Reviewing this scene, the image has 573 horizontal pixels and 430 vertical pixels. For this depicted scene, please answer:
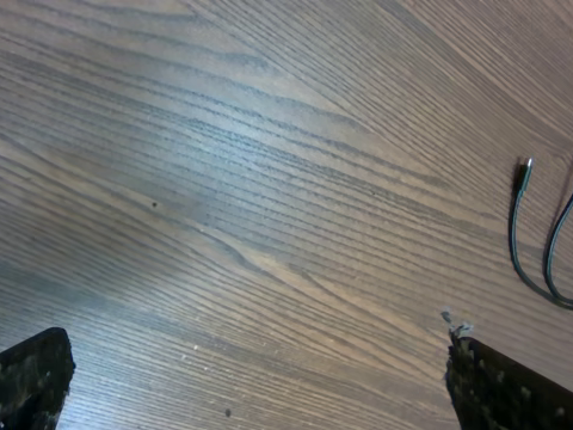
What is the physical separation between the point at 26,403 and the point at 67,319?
0.19 meters

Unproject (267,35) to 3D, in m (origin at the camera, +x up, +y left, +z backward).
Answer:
(0.123, 0.013, -0.263)

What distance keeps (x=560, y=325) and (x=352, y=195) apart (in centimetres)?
30.4

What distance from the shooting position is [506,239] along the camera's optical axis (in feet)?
1.24

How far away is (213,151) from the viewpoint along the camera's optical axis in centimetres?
26.2

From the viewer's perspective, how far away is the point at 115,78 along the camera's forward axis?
23.3 cm

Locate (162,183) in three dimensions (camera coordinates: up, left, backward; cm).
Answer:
(2.1, 8.2, -25.4)

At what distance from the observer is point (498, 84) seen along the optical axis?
1.129 ft

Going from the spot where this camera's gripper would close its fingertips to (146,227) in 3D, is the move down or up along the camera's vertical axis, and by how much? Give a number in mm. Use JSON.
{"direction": "up", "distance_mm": 25}

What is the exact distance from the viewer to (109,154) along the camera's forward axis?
0.24 m

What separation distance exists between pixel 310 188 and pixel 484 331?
0.24 m

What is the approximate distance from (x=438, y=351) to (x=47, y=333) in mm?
363

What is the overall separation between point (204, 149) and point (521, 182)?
293 millimetres

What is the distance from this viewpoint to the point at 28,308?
9.27 inches

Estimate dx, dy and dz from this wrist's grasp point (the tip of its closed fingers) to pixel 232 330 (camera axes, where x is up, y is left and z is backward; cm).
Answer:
(-5.3, 3.5, -19.5)

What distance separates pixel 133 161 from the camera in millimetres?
244

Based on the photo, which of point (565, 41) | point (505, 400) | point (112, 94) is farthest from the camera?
point (565, 41)

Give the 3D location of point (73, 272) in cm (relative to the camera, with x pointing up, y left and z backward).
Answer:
(-3.7, 13.8, -24.2)

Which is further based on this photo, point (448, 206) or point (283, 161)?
point (448, 206)

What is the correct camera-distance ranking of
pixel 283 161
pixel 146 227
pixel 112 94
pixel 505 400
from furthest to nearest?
pixel 283 161 > pixel 146 227 > pixel 112 94 > pixel 505 400

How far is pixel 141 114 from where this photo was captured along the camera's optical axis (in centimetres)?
24.2

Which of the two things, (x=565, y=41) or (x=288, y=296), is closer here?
(x=288, y=296)

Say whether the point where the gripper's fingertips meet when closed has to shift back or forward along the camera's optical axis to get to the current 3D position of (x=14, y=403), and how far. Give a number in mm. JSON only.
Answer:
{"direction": "back", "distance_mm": 22}

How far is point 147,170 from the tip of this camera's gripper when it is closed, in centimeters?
18.6

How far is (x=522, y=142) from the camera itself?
14.39 inches

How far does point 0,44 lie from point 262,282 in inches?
8.72
